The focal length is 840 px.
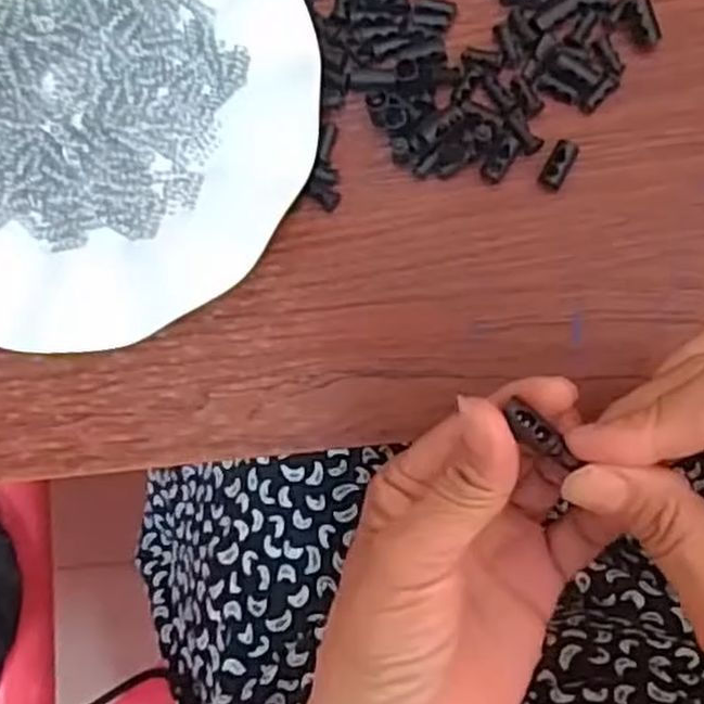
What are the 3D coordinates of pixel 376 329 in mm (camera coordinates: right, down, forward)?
(10, -9, 328)

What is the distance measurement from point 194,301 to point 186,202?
1.64 inches

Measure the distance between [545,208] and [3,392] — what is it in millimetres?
223

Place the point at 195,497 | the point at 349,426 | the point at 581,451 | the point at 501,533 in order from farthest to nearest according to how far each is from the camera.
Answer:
the point at 195,497 > the point at 349,426 > the point at 501,533 > the point at 581,451

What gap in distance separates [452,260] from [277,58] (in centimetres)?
10.2

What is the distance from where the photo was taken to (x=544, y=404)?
0.777 ft

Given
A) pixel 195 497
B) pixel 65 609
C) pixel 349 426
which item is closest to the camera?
pixel 349 426

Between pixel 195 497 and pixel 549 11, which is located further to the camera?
pixel 195 497

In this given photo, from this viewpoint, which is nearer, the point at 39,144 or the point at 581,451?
the point at 581,451

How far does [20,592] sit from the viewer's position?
564 mm

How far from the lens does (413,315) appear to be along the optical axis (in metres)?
0.33

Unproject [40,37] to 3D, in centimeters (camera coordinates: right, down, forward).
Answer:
(-12.1, -12.4, 33.9)

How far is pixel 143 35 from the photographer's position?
0.34 meters

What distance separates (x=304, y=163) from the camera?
315mm

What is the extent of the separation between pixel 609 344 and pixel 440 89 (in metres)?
0.12

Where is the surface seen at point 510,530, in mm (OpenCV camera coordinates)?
(56, 62, 291)

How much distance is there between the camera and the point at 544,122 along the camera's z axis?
0.32m

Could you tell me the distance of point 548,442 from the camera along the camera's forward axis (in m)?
0.23

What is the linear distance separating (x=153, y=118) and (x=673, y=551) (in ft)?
0.81

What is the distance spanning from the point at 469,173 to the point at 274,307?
0.09m

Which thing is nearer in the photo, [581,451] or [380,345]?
[581,451]

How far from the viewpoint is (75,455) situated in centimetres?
34.1

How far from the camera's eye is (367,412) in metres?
0.33
